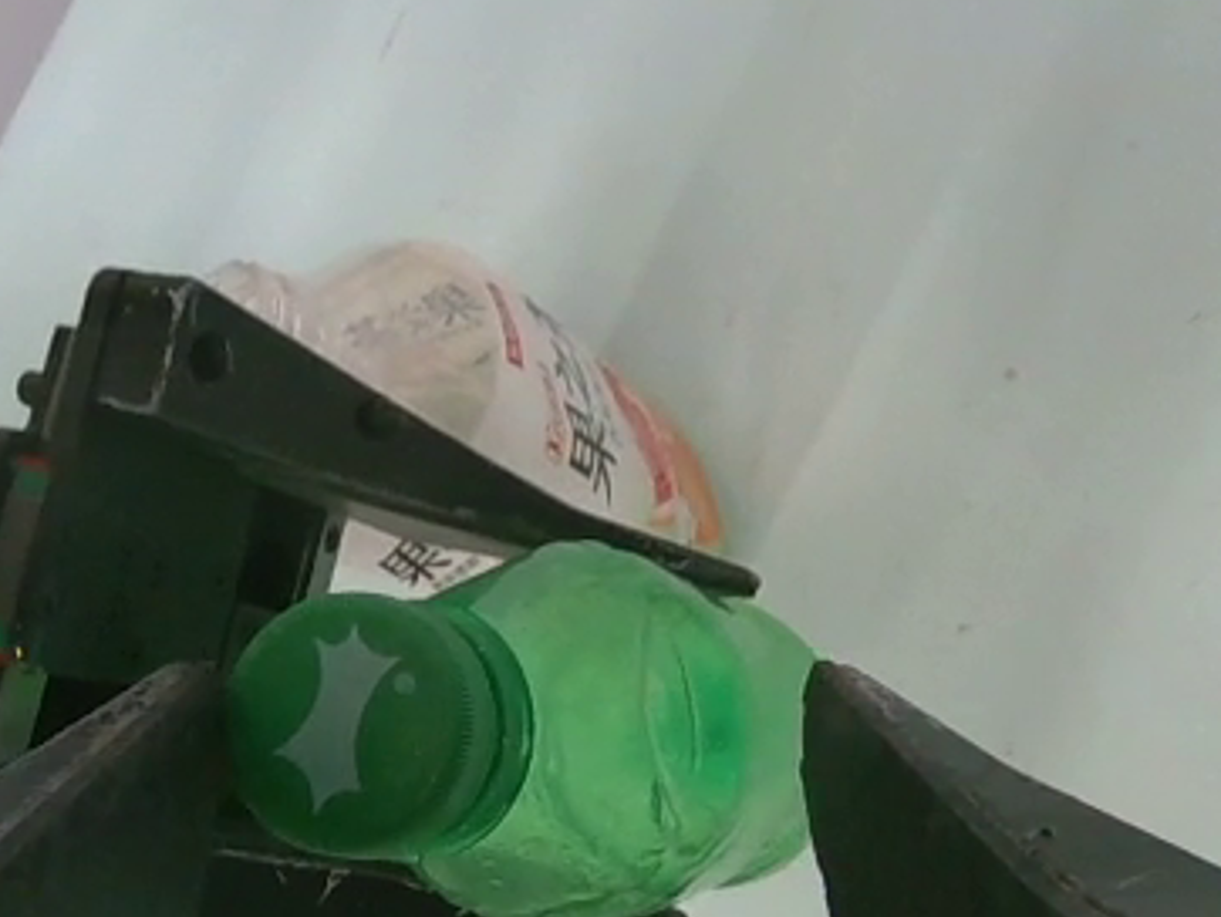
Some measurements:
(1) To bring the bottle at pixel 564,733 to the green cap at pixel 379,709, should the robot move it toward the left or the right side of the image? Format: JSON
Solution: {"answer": "left"}
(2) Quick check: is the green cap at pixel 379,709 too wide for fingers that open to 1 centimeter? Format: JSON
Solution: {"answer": true}
